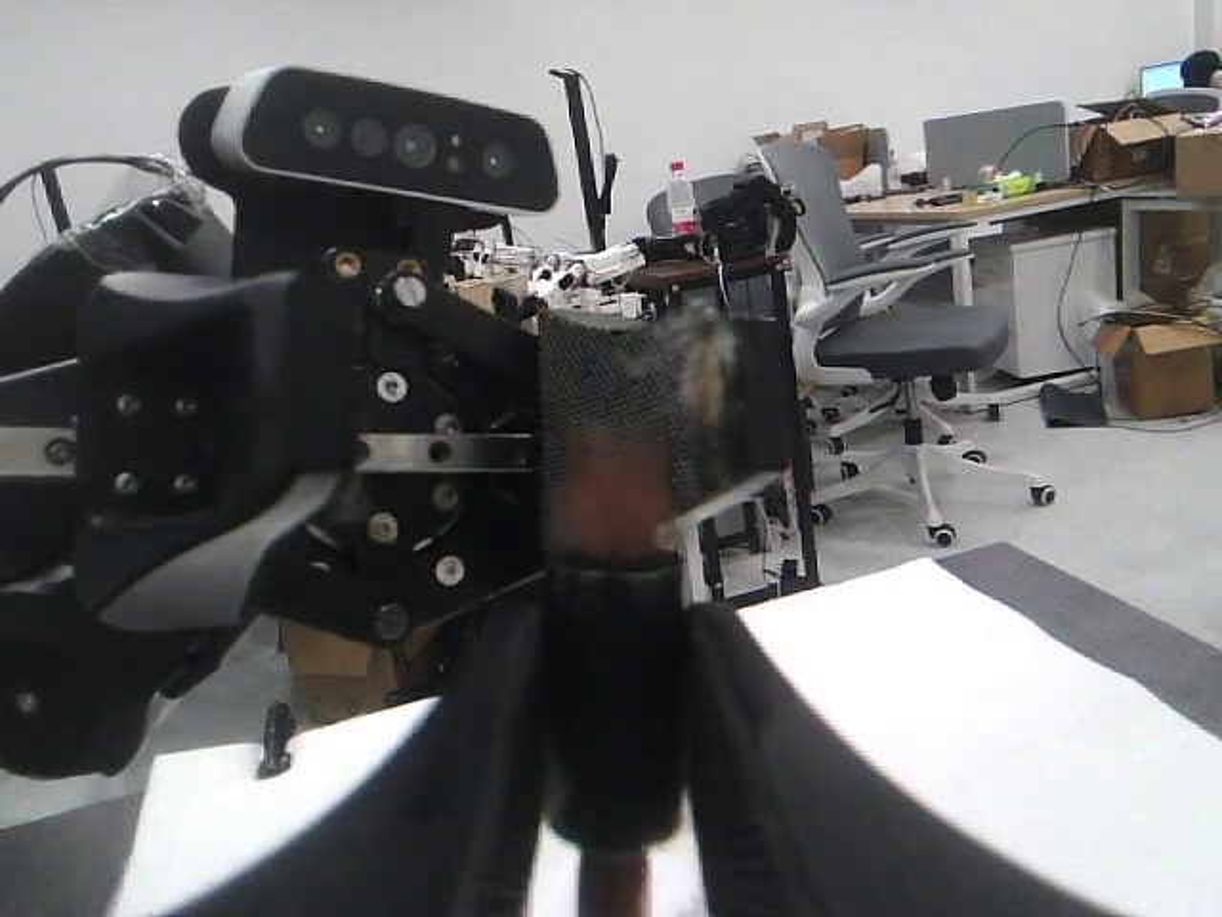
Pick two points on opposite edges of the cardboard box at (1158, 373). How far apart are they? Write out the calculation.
Real size: about 30.0 cm
Edge pixels: (1158, 325), (1158, 417)
Size in pixels = 417 - 325 = 92 px
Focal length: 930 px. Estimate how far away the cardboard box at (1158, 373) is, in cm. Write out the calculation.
Depth = focal length * real size / size in pixels = 930 * 30.0 / 92 = 303.3 cm
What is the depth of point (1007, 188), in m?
3.502
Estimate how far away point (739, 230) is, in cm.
208.3
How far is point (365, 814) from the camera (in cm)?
7.2
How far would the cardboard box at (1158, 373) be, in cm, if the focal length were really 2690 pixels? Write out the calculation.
Depth = focal length * real size / size in pixels = 2690 * 30.0 / 92 = 877.2 cm
